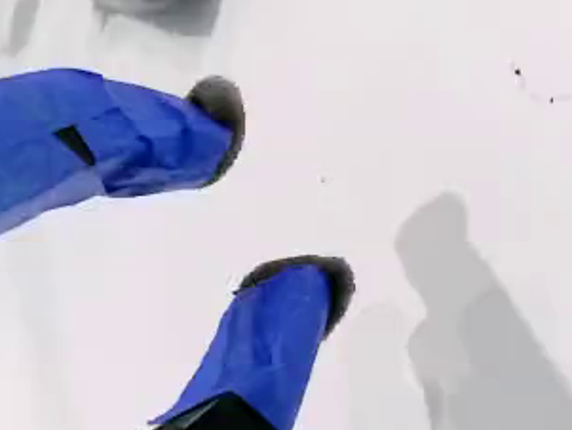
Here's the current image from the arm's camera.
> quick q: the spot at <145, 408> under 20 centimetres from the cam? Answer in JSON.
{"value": false}
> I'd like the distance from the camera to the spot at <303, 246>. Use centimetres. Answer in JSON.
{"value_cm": 18.1}
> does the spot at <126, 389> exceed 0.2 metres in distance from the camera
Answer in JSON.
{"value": true}
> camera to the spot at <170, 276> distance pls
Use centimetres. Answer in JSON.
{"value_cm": 23.9}
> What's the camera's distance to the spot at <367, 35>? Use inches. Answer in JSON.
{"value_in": 6.6}
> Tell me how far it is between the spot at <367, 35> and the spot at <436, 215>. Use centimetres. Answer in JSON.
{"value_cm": 4.4}
